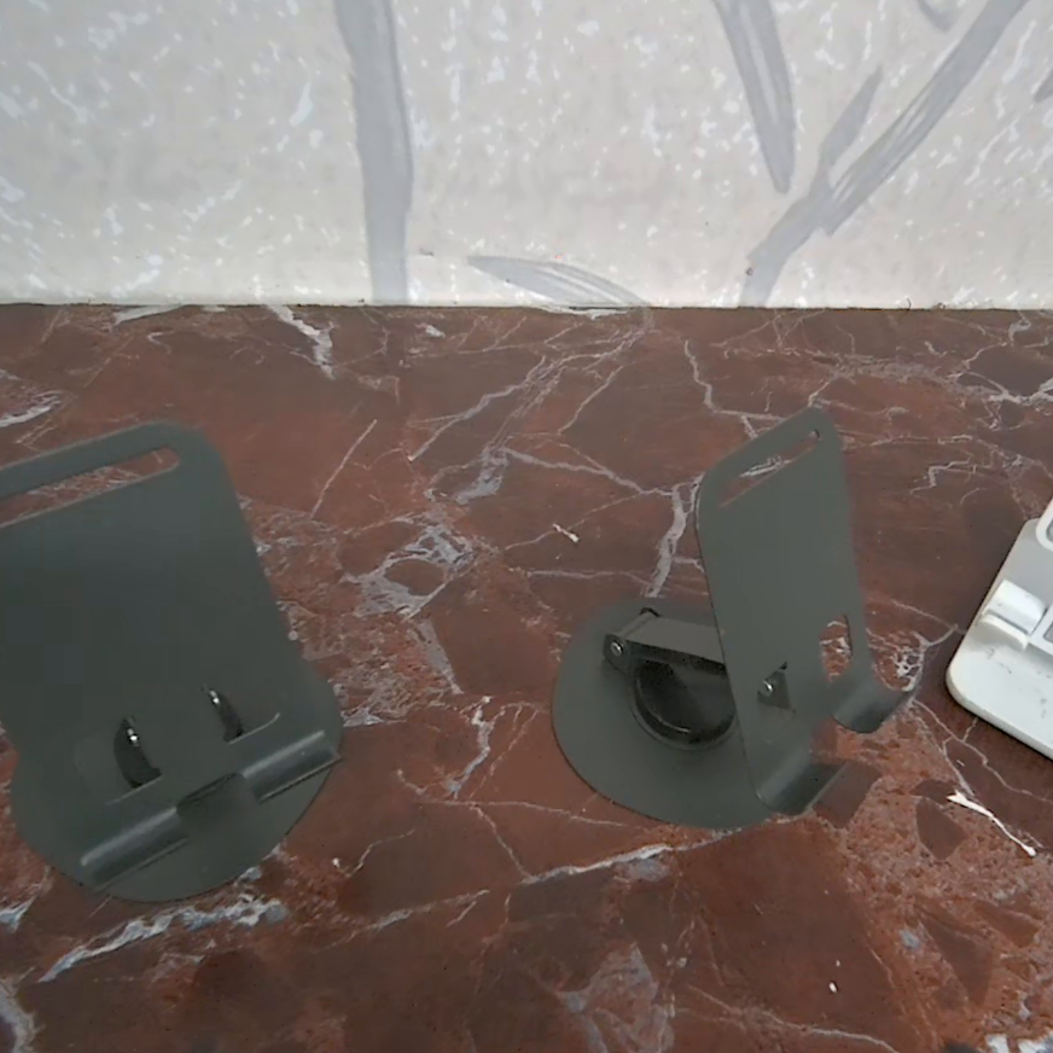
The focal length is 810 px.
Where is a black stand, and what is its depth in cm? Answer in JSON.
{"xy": [106, 608], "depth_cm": 17.2}
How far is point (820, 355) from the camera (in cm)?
40.5
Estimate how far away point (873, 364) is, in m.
0.405
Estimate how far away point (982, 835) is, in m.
0.242
